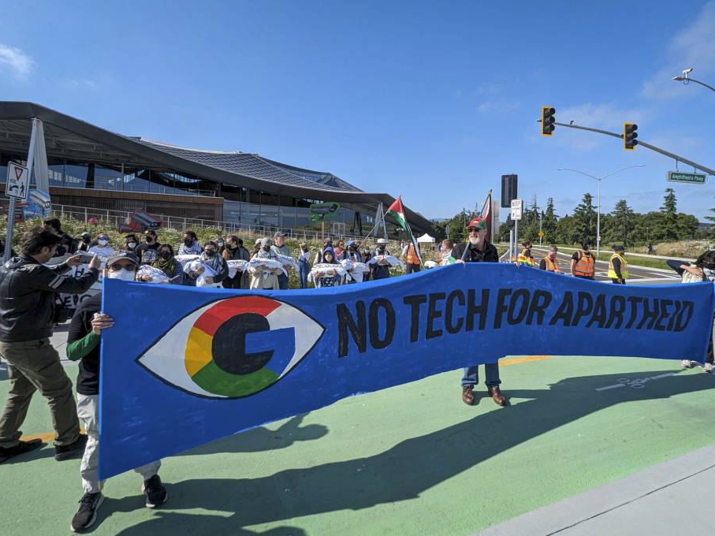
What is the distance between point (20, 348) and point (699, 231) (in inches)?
3611

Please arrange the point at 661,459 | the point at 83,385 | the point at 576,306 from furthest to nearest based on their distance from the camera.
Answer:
the point at 576,306 → the point at 661,459 → the point at 83,385

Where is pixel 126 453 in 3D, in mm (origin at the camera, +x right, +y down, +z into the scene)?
(-1434, 1154, 2655)

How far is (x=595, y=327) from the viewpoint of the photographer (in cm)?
484

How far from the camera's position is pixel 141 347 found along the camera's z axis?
2.68 m

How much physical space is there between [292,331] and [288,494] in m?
1.15

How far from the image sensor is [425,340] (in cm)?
393

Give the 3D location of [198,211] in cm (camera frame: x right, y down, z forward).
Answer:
(-1411, -500, 3775)

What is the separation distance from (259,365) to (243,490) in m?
0.92

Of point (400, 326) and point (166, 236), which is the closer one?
point (400, 326)

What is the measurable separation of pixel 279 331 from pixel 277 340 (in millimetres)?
65

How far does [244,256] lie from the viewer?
32.3 feet

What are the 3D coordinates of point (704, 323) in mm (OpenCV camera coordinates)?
(4617, 740, 5518)

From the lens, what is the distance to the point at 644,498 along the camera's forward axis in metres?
2.81

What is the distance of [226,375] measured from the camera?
2936 millimetres

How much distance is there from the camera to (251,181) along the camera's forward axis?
137 feet

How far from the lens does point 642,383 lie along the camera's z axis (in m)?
5.24

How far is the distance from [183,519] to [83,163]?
4419 cm

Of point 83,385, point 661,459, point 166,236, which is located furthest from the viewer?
point 166,236

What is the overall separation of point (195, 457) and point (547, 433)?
3.14 m

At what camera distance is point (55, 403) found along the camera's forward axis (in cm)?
349

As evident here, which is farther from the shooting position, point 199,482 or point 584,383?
point 584,383
